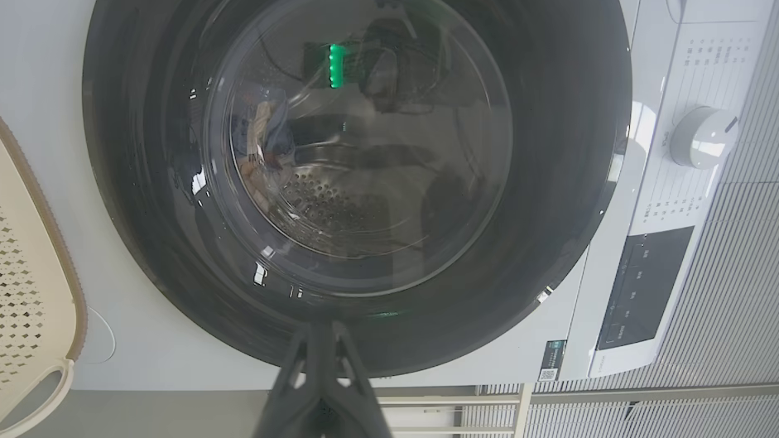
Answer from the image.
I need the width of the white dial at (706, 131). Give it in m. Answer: 0.053 metres wide.
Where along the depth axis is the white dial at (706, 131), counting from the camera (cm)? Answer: The depth is 33.8 centimetres.
